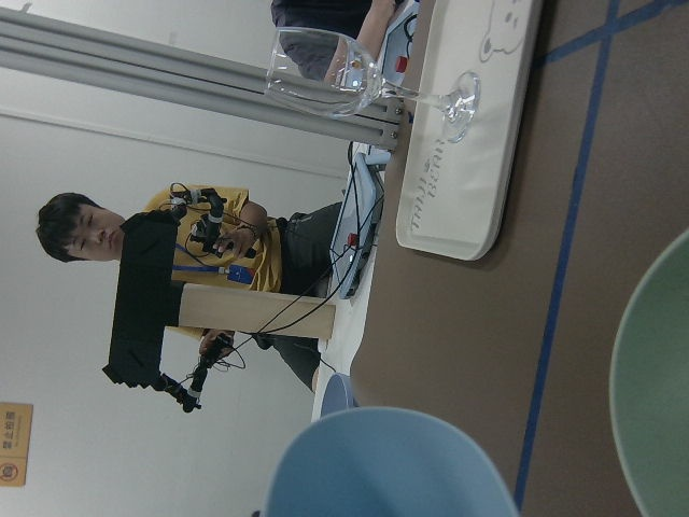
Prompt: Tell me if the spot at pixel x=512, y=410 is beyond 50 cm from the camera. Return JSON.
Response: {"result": false}

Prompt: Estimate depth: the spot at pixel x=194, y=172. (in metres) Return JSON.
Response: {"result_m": 2.427}

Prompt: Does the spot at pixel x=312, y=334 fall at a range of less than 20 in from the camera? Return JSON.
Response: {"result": false}

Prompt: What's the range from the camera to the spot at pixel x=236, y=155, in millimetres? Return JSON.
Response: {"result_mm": 2462}

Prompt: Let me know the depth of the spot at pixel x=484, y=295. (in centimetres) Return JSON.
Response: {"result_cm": 42.0}

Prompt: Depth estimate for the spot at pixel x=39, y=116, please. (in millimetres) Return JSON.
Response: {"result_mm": 2258}

